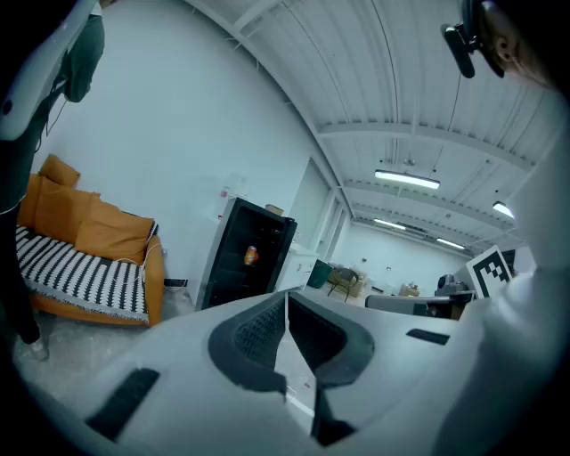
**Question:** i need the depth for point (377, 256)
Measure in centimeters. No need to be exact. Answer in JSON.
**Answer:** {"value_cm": 447}

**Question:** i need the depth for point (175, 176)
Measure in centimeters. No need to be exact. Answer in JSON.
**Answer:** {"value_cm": 89}

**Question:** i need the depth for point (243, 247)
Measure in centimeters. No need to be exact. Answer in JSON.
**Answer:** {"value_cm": 101}

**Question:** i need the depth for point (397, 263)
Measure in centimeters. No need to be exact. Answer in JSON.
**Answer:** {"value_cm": 407}

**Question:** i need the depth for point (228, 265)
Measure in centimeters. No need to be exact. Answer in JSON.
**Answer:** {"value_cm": 98}

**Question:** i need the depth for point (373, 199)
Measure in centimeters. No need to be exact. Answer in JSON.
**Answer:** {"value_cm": 376}

